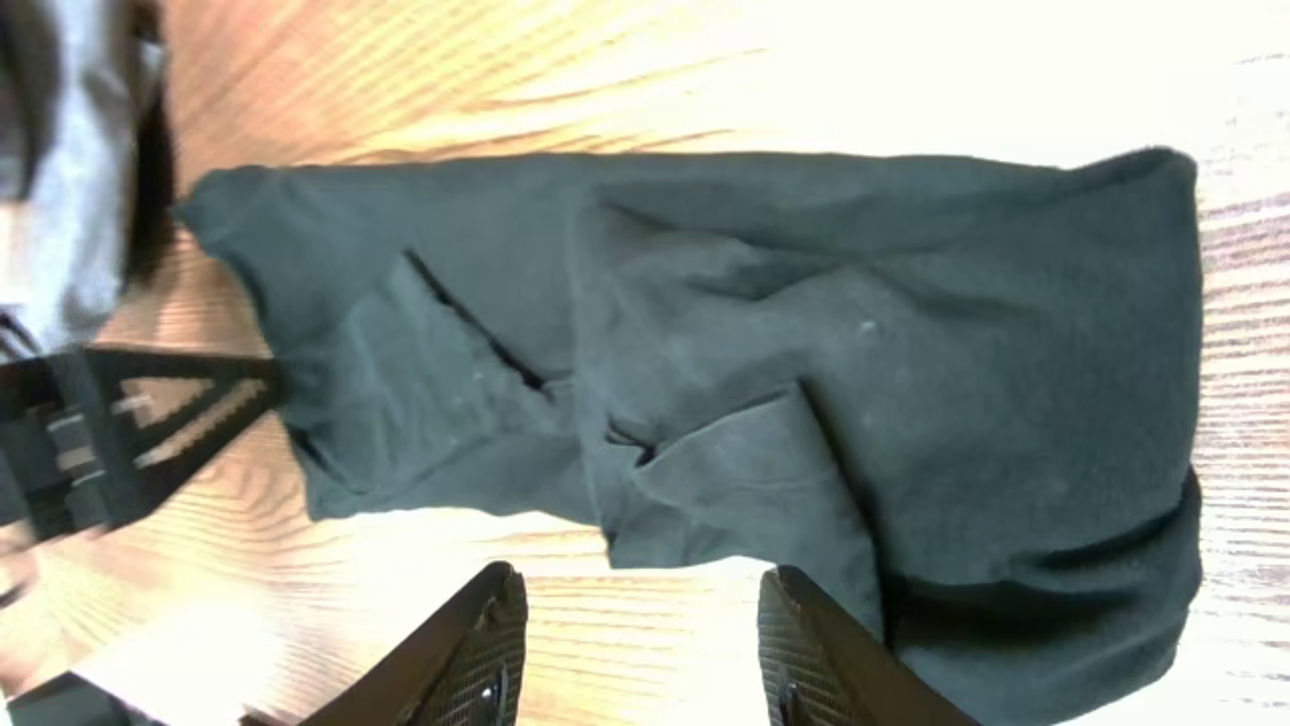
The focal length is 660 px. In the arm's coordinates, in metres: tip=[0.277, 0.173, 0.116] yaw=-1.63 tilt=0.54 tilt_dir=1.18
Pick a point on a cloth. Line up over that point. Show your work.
Cloth: at (827, 364)
Going straight down, the gripper lands at: (821, 406)
Gap right in the image ≈ 0.000 m
Gap up in the image ≈ 0.012 m
Image right, in the arm's axes = (cos(yaw), sin(yaw)) = (cos(-1.63), sin(-1.63)) = (-0.059, -0.998)
Image up, in the arm's axes = (-sin(yaw), cos(yaw)) = (0.998, -0.059)
Move = gap right × image right + gap up × image up = 0.000 × (-0.059, -0.998) + 0.012 × (0.998, -0.059) = (0.012, -0.001) m
Goal = tip + move = (0.277, 0.173) + (0.012, -0.001) = (0.289, 0.172) m
Distance to move = √(0.012² + (-0.001)²) = 0.012 m
Lined up to begin with (within 0.02 m)? 0.012 < 0.02, so yes
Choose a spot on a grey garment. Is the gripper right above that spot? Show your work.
Grey garment: at (83, 69)
Going straight down, the gripper lands at: (821, 406)
Gap right in the image ≈ -0.385 m
Gap up in the image ≈ 0.115 m
Image right, in the arm's axes = (cos(yaw), sin(yaw)) = (cos(-1.63), sin(-1.63)) = (-0.059, -0.998)
Image up, in the arm's axes = (-sin(yaw), cos(yaw)) = (0.998, -0.059)
Move = gap right × image right + gap up × image up = -0.385 × (-0.059, -0.998) + 0.115 × (0.998, -0.059) = (0.137, 0.377) m
Goal = tip + move = (0.277, 0.173) + (0.137, 0.377) = (0.414, 0.550) m
Distance to move = √(0.137² + 0.377²) = 0.401 m
Lined up (within 0.02 m)? 0.401 ≥ 0.02, so no
